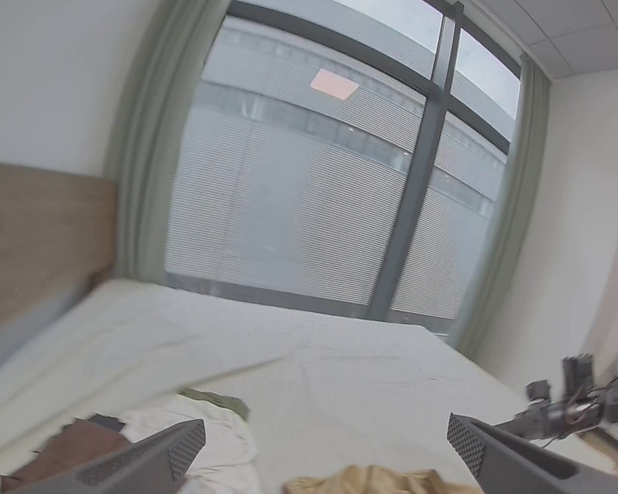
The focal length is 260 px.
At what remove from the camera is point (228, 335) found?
896 millimetres

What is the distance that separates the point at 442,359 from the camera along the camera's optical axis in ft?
3.781

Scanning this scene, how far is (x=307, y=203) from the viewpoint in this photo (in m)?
1.528

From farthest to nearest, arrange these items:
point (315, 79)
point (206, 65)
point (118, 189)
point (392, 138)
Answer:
point (392, 138), point (315, 79), point (206, 65), point (118, 189)

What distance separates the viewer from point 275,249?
1.506 meters

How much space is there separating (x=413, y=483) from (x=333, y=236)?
135.8cm

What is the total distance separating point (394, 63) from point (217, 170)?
4.224 feet

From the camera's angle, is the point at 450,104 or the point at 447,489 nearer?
the point at 447,489

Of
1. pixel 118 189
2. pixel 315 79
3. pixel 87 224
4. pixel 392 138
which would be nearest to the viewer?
pixel 87 224

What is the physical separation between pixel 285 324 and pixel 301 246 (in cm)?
55.0

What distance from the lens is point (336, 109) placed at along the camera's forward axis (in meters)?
1.485

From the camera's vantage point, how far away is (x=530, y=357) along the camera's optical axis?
143.9cm

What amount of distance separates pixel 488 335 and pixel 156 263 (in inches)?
97.28

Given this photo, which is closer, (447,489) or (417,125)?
(447,489)

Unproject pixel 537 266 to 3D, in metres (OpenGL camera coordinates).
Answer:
(1.794, -0.083, -1.609)

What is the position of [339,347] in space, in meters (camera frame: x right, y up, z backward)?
(0.130, -0.427, -1.044)

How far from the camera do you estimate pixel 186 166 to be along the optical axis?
1.309 metres

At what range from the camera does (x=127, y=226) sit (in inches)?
43.36

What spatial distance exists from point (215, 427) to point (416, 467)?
18.98 inches

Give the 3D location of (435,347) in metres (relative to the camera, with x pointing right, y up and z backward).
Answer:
(0.736, -0.564, -1.314)

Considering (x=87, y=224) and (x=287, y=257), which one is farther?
(x=287, y=257)

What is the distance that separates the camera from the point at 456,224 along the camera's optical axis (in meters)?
1.756

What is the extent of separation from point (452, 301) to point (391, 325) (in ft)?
2.327
